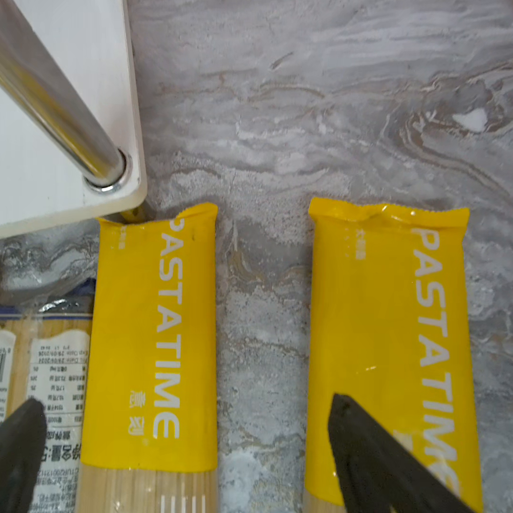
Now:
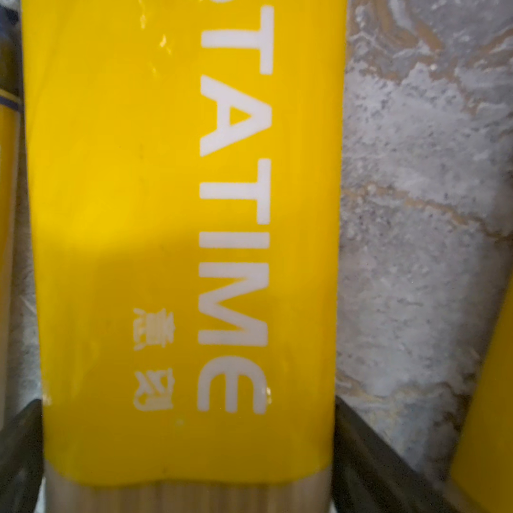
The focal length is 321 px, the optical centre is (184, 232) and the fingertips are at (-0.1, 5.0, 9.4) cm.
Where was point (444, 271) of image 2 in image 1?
[284, 375]
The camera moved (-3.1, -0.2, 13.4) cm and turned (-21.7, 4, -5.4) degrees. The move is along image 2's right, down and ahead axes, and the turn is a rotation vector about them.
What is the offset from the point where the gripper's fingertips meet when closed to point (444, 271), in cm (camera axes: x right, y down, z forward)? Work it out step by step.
Match in image 1: (284, 375)
Lens distortion: small
Without the rotation = (284, 375) rotated by (21.7, -4, 5.4) degrees = (245, 251)
Parallax in x = 245 − 444 = -199 px
Pixels from centre = 245 − 184 = 61 px
Depth = (focal length × move right − pixels from centre × move ahead) / parallax = (321 × (-3.1) − 61 × 13.4) / (-199) = (-995.1 − 817.4) / (-199) = -1812.5 / (-199) = 9.1 cm
Right of the camera = (x − centre x) × depth / focal length = (444 − 184) × 9.1 / 321 = 7.4 cm
Down from the camera = (y − centre y) × depth / focal length = (271 − 232) × 9.1 / 321 = 1.1 cm
From the fingertips = (right, down, depth) − fingertips = (7.4, 1.1, 9.1) − (-0.1, 5.0, 9.4) = (7.5, -3.9, -0.3) cm
Between the fingers? no
